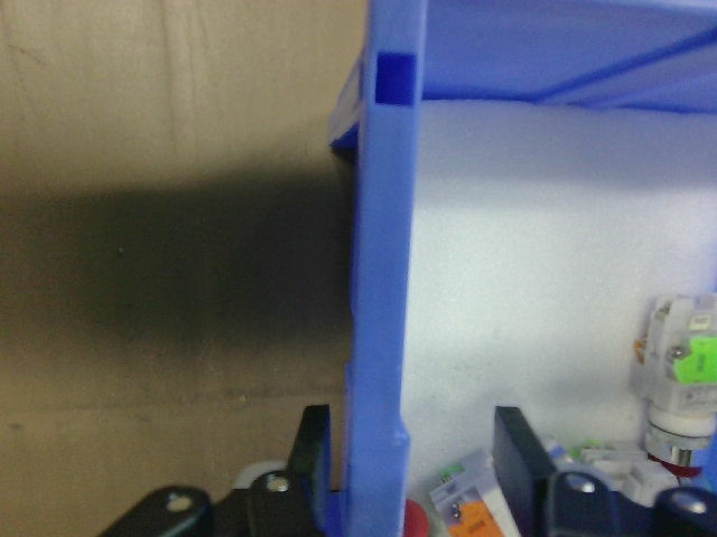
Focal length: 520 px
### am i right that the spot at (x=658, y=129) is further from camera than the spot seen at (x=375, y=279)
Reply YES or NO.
YES.

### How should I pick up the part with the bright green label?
Grip it gently by its pale plastic body and lift it straight up, clear of the bin wall.

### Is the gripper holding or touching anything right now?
It doesn't look to be holding anything; the jaws are open on either side of the bin wall, and I can't tell if they touch it.

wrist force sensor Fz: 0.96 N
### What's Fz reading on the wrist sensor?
0.96 N

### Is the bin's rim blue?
Yes, it's blue.

